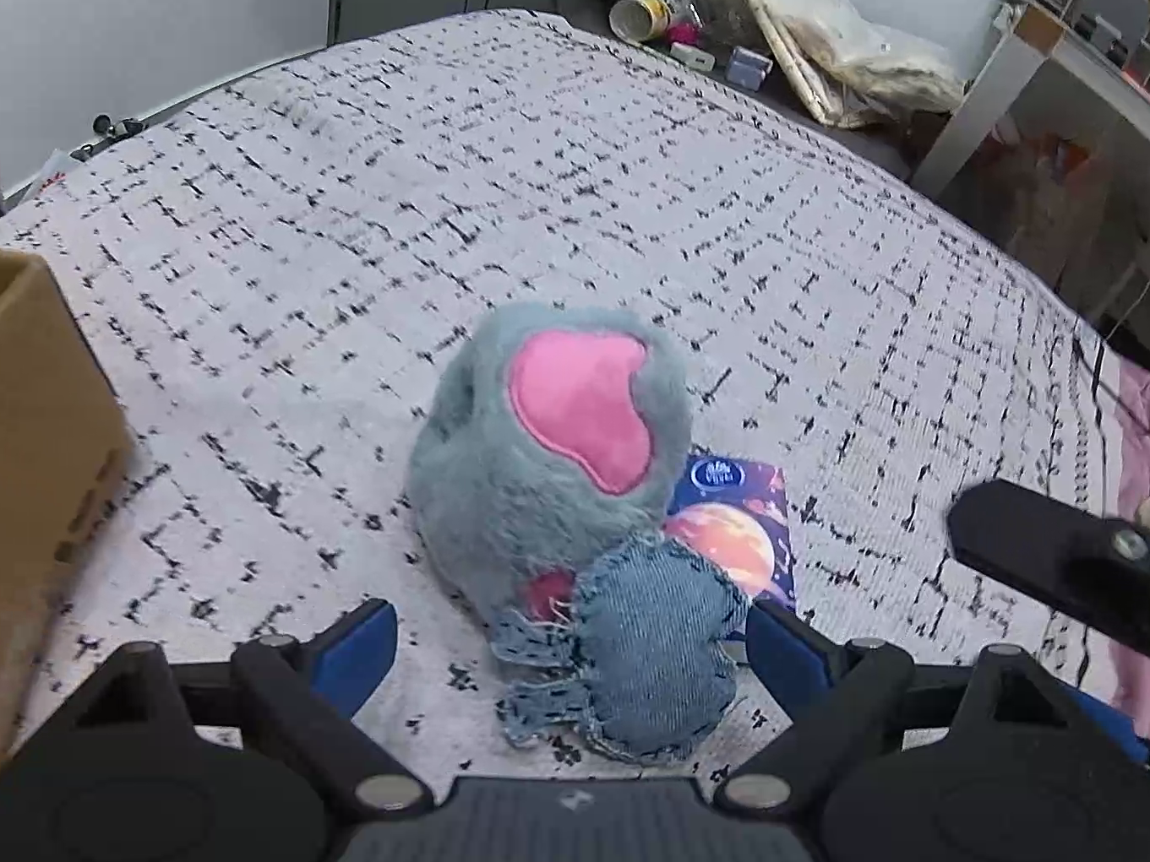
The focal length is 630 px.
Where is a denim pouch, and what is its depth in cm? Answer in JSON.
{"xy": [644, 674], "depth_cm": 15.5}
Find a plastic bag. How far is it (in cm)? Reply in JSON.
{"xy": [887, 64], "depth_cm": 55.2}
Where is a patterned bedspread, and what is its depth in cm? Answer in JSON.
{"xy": [273, 270], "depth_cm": 26.7}
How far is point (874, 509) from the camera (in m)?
0.24
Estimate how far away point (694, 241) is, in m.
0.34
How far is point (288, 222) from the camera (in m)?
0.29
